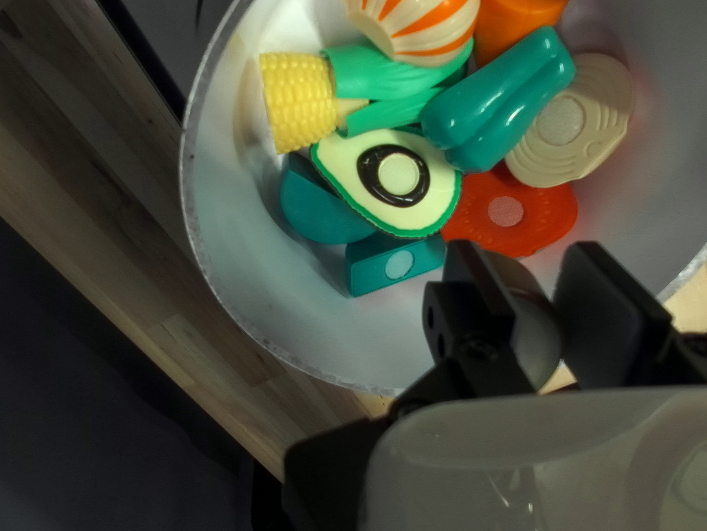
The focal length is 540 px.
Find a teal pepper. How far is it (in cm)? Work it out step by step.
Position in the image: (479, 116)
Endpoints: (480, 69), (523, 134)
Apparent size = √((523 − 480)² + (134 − 69)²) = 78 px
Real size ≈ 2.9 cm
Distance from the camera = focal length × real size / apparent size = 540 × 2.9 / 78 = 20.1 cm
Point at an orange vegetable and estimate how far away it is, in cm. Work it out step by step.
Position in the image: (513, 216)
Endpoints: (460, 197), (568, 231)
Apparent size = √((568 − 460)² + (231 − 197)²) = 113 px
Real size ≈ 4.9 cm
Distance from the camera = focal length × real size / apparent size = 540 × 4.9 / 113 = 23.4 cm
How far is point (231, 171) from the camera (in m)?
0.213
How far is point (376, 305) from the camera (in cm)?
26.3
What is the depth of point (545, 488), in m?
0.065
